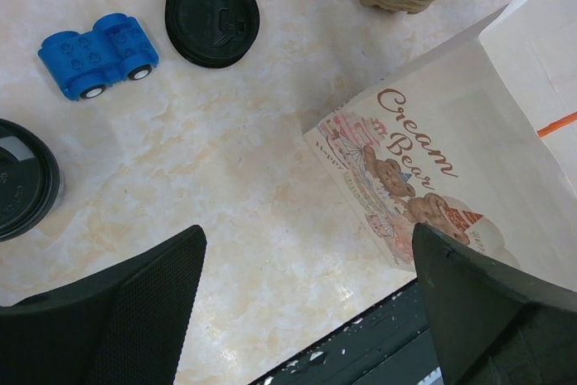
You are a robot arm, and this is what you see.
the black lid at (210, 12) left or right of hand = left
the black lid at (210, 12) distance along gripper axis (centimetres) = 29.2
the blue toy car distance along gripper axis (centimetres) = 22.0
